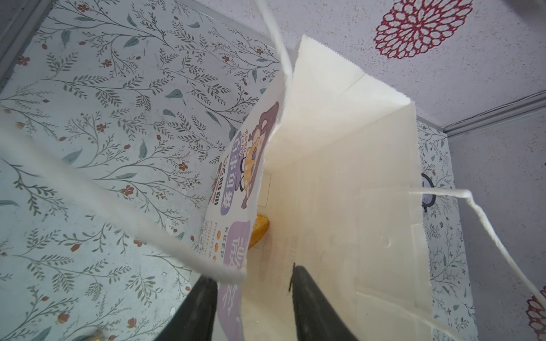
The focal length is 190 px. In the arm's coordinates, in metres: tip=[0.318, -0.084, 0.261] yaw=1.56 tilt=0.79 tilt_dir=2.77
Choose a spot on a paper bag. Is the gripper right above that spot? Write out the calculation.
Paper bag: at (332, 135)
Where the gripper would land: (250, 274)
Gap right in the picture ~ 0.111 m
Gap up in the picture ~ 0.113 m
Picture right, in the arm's axes = (cos(yaw), sin(yaw)) = (cos(1.56), sin(1.56)) = (0.011, 1.000)
Picture up, in the arm's axes = (-sin(yaw), cos(yaw)) = (-1.000, 0.011)
Move = gap right * picture right + gap up * picture up = 0.111 * (0.011, 1.000) + 0.113 * (-1.000, 0.011) = (-0.112, 0.112) m
New position = tip + move = (0.318, -0.084) + (-0.112, 0.112) = (0.206, 0.028) m
Length of the move = sqrt((-0.112)**2 + 0.112**2) = 0.158 m
Lined up (within 0.02 m)? 0.158 >= 0.02, so no
